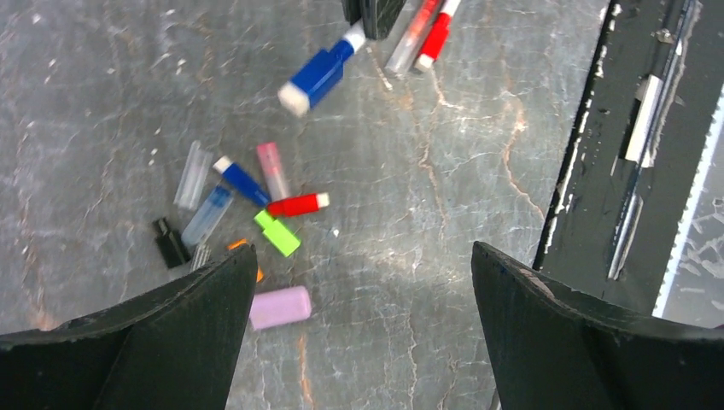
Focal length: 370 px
I need the approach-axis distance from the fingertips to the blue-tipped white pen seen at (318, 77). (in cm) Return JSON.
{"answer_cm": 6.3}

Which direction and how far sideways to align the fingertips with the blue-tipped white pen seen at (318, 77) in cm? Return JSON. Count right as positive.
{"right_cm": -1.9}

